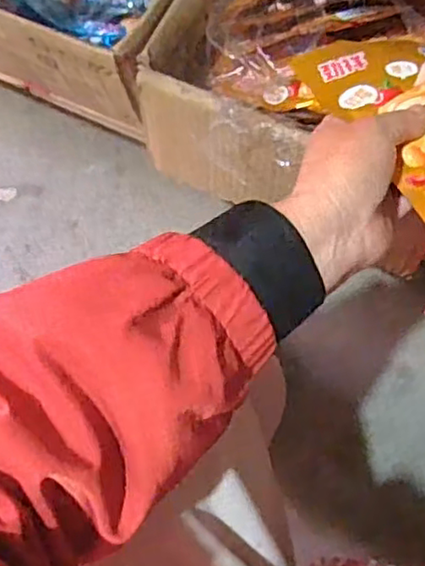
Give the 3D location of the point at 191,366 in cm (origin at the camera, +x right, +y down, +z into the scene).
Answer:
(-0.8, 3.3, 25.4)

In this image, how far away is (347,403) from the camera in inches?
28.25

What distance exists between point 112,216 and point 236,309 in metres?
0.571

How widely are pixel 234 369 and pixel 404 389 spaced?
1.660 feet

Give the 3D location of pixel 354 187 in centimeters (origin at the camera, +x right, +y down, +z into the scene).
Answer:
(6.6, -4.5, 29.0)

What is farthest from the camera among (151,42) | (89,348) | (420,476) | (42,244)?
(42,244)

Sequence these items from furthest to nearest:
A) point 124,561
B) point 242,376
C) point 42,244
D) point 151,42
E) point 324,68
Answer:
point 42,244 → point 151,42 → point 324,68 → point 124,561 → point 242,376

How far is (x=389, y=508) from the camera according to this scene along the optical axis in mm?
698

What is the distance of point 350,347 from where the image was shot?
722mm

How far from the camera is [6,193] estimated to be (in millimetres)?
836

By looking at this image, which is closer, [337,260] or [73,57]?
[337,260]

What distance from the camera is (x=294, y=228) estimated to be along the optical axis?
28.6 centimetres

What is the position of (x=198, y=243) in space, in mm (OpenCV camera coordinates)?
(-6, -18, 281)

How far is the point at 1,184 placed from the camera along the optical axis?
84.0 cm

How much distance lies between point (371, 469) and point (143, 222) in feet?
1.323

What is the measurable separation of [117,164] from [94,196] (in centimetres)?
5.1

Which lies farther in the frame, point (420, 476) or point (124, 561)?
point (420, 476)

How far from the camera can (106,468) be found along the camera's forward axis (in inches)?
10.09

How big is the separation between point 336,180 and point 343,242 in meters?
0.029

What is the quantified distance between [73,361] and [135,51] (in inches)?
13.48

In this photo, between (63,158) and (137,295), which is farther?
(63,158)

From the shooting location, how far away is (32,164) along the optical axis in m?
0.839

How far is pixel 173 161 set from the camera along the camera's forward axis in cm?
57.4
